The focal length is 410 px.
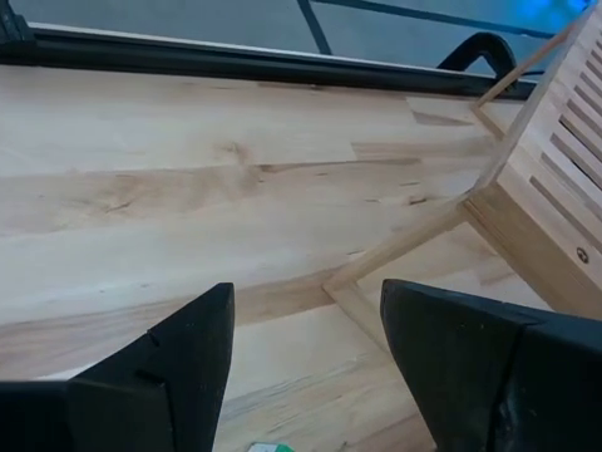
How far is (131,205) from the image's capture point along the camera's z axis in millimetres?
289

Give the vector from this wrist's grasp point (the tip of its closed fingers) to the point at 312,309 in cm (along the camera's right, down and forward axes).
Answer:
(0.7, 4.7, 21.7)

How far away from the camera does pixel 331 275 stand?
0.350m

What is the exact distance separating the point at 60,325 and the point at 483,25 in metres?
3.067

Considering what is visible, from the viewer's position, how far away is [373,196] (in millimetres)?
420

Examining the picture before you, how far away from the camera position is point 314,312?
0.326m

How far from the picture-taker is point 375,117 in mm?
482

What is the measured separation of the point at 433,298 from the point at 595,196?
21.5cm

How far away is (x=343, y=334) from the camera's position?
1.085 ft

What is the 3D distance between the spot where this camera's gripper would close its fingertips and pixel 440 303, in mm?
38

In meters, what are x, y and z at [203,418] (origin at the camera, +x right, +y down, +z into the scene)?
(-0.018, 0.036, 0.075)

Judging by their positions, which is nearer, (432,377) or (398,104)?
(432,377)

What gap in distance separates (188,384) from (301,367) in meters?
0.246

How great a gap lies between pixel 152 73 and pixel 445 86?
39.5 centimetres

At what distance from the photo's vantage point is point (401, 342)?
0.094m

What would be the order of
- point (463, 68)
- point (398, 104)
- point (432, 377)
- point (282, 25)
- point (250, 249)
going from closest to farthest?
point (432, 377) → point (250, 249) → point (398, 104) → point (463, 68) → point (282, 25)

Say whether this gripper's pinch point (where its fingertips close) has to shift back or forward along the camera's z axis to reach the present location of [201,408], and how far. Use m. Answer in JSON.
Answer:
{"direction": "back", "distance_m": 0.037}

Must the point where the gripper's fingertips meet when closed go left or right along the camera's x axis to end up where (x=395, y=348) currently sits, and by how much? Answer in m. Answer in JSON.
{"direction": "right", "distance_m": 0.021}

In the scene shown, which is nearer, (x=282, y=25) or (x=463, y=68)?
(x=463, y=68)

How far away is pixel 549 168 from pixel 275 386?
21.8 cm

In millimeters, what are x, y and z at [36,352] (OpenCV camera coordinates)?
(-152, 73, 220)

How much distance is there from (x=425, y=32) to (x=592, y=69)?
2.290 meters

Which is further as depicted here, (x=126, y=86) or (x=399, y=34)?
(x=399, y=34)

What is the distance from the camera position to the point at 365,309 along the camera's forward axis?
0.347 metres

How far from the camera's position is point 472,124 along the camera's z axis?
0.584 m

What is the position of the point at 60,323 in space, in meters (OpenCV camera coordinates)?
(-0.145, 0.059, 0.233)

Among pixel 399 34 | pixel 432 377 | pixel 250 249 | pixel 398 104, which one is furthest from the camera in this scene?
pixel 399 34
